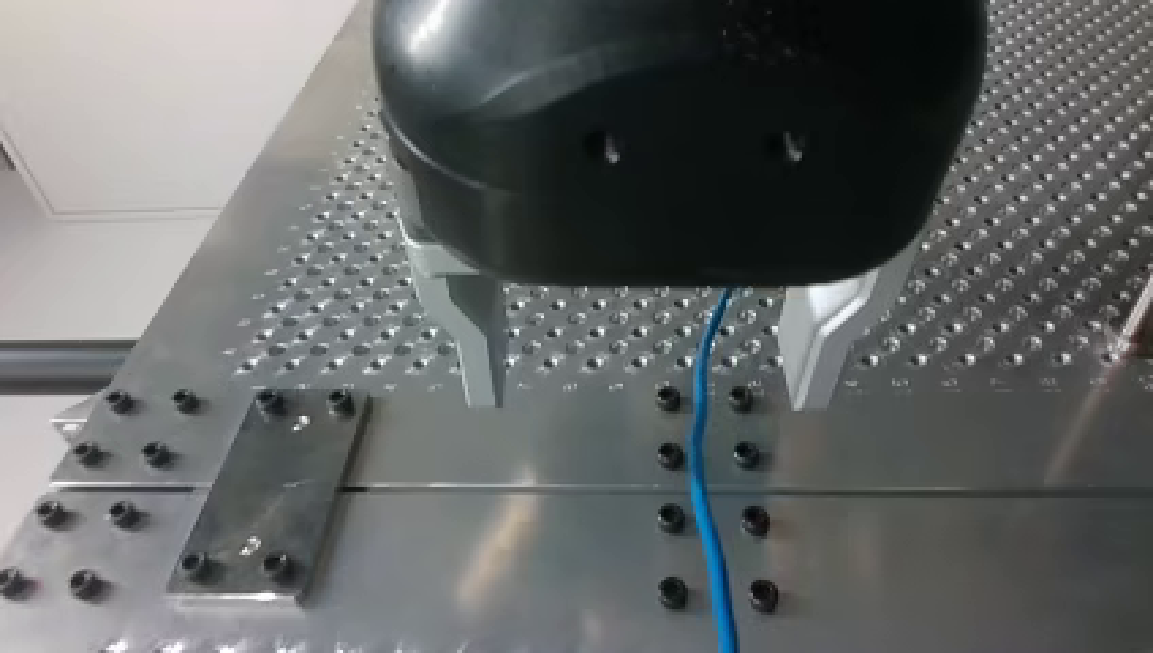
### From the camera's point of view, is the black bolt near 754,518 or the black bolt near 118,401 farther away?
The black bolt near 118,401

